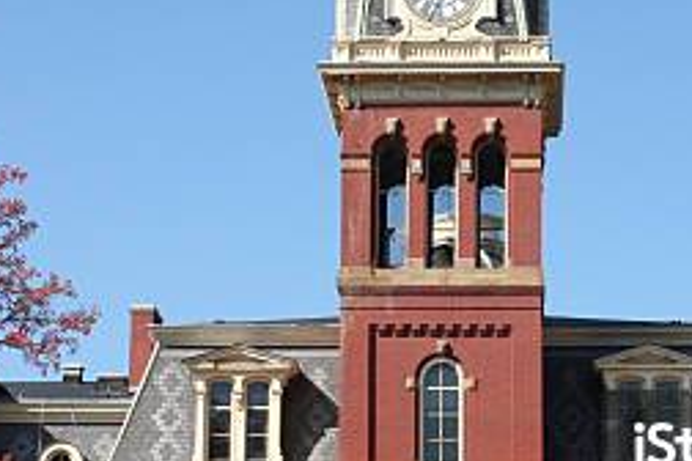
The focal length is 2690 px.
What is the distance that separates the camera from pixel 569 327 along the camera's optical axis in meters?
50.0

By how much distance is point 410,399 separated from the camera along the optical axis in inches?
1847

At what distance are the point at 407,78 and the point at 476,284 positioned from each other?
3831mm

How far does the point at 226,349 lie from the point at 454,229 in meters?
4.66

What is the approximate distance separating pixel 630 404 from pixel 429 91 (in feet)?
22.1

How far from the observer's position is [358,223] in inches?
1870

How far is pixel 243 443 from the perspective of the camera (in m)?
48.1

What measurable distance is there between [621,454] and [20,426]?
11.5 metres

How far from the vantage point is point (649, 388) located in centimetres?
4856

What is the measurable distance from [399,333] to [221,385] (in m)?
3.64

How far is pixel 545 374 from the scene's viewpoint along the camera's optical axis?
49.1 m

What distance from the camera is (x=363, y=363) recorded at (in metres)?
47.0

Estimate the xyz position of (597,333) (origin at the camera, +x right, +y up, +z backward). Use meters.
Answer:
(4.62, -1.89, -49.46)

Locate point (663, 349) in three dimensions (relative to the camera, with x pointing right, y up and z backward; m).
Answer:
(5.75, -2.17, -48.69)

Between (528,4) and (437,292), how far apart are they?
212 inches

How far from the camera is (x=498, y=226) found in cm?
4785

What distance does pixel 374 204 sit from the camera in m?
47.8

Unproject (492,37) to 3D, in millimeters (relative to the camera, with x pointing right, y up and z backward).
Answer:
(2590, 3413, -47510)
